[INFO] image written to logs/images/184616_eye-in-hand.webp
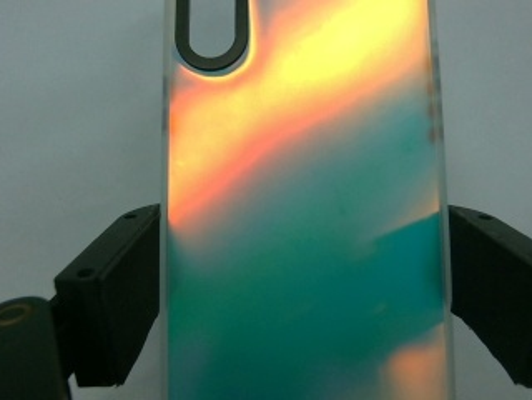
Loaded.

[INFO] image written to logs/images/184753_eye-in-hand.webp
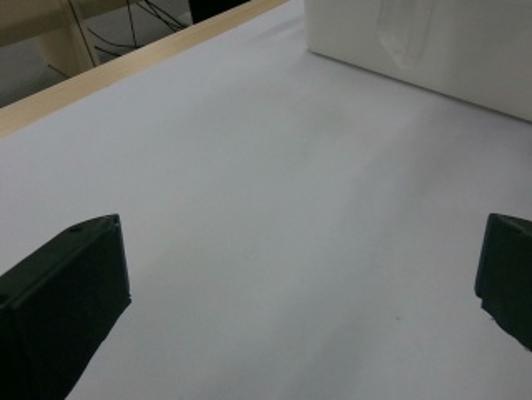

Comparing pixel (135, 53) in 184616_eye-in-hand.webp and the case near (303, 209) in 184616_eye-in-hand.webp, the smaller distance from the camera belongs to the case near (303, 209) in 184616_eye-in-hand.webp.
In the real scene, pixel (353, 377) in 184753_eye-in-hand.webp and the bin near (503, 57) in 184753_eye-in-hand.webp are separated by 27.9 centimetres, point to point.
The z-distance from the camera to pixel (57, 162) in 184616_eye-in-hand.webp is 12.9 centimetres.
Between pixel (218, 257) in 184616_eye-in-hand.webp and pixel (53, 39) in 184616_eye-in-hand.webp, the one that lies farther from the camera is pixel (53, 39) in 184616_eye-in-hand.webp.
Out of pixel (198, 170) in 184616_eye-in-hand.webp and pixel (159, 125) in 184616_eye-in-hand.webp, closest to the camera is pixel (198, 170) in 184616_eye-in-hand.webp.
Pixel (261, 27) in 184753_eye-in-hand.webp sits 48.9 centimetres from the camera.
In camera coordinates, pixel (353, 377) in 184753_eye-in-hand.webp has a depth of 17.7 centimetres.
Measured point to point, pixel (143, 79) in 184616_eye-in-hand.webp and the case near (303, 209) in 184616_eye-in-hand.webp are 9.3 centimetres apart.
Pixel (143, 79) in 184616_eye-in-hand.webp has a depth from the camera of 13.7 centimetres.
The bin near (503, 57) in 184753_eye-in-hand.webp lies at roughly 29.0 centimetres from the camera.
